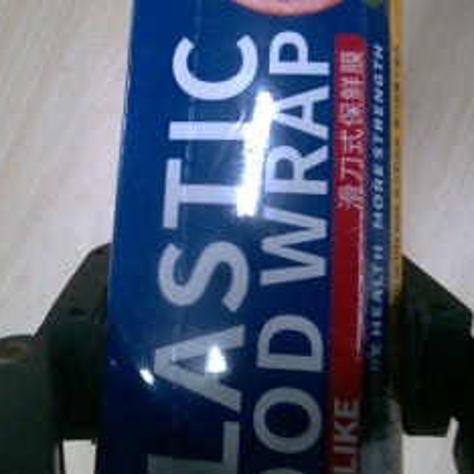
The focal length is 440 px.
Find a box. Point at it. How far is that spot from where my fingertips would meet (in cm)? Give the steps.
Where the fingertips would meet: pixel (236, 268), depth: about 11.2 cm
Box: pixel (254, 272), depth: about 6.8 cm
Forward = object depth - fingertip depth = 6.8 - 11.2 = -4.4 cm
Right of the fingertips: about -0.1 cm
Down from the fingertips: about -0.2 cm
Straight-line distance = sqrt(forward^2 + right^2 + down^2) = sqrt((-4.4)^2 + (-0.1)^2 + (-0.2)^2) = 4.4 cm
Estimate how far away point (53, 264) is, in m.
0.22
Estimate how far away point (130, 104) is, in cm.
7.4
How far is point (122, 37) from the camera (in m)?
0.23
